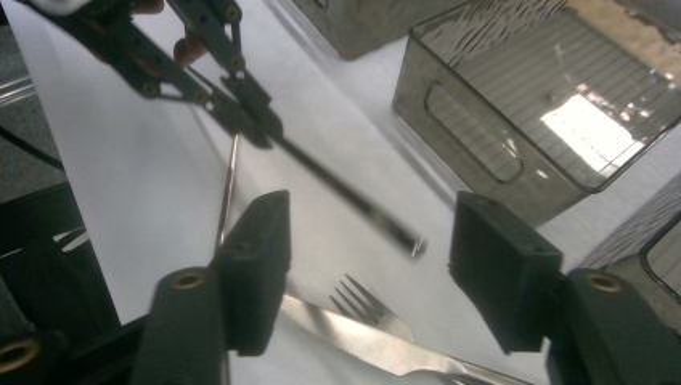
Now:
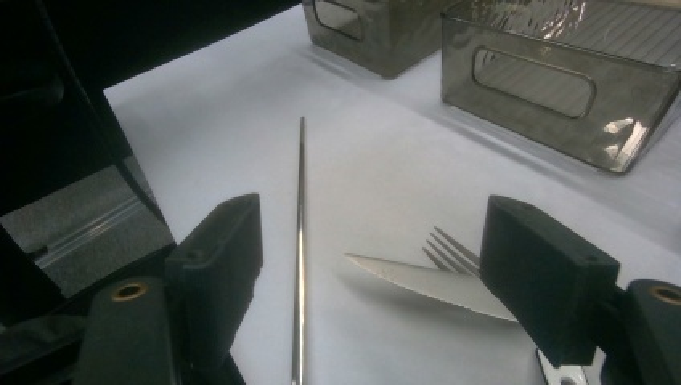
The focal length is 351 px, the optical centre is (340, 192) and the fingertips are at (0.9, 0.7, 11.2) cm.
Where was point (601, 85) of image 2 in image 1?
[528, 168]
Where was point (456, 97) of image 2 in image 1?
[406, 108]
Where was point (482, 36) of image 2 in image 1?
[441, 73]
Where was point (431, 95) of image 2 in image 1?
[383, 95]
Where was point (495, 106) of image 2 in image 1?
[437, 137]
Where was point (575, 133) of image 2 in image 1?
[499, 195]
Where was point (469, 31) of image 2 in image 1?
[431, 62]
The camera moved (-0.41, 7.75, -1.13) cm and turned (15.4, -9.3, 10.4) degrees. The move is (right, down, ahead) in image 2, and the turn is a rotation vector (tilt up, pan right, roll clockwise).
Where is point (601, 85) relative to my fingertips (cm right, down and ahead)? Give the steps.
In image 1: (528, 168)
Lens distortion: small
Corrected for the turn = (528, 168) rotated by (-15.4, 9.3, -10.4) degrees = (611, 222)
Disparity in y = 222 − 85 = 137 px
Pixels from centre = 222 − 192 = 30 px
Depth = (focal length × move down − pixels from centre × move ahead) ÷ disparity = (351 × 7.75 − 30 × (-1.13)) ÷ 137 = (2720.25 − (-33.9)) ÷ 137 = 2754.15 ÷ 137 = 20.1 cm
Right of the camera ≈ 15.2 cm
Down from the camera ≈ -6.2 cm
From the fingertips = (right, down, depth) − fingertips = (15.2, -6.2, 20.1) − (0.9, 0.7, 11.2) = (14.3, -6.9, 8.9) cm
Is that point where the fingertips would close? no
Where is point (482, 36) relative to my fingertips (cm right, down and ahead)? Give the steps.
In image 1: (441, 73)
Lens distortion: small
Corrected for the turn = (441, 73) rotated by (-15.4, 9.3, -10.4) degrees = (483, 147)
Disparity in y = 147 − 36 = 111 px
Pixels from centre = 147 − 192 = -45 px
Depth = (focal length × move down − pixels from centre × move ahead) ÷ disparity = (351 × 7.75 − (-45) × (-1.13)) ÷ 111 = (2720.25 − 50.85) ÷ 111 = 2669.4 ÷ 111 = 24.0 cm
Right of the camera ≈ 9.9 cm
Down from the camera ≈ -10.9 cm
From the fingertips = (right, down, depth) − fingertips = (9.9, -10.9, 24.0) − (0.9, 0.7, 11.2) = (9.0, -11.6, 12.8) cm
Is that point where the fingertips would close? no
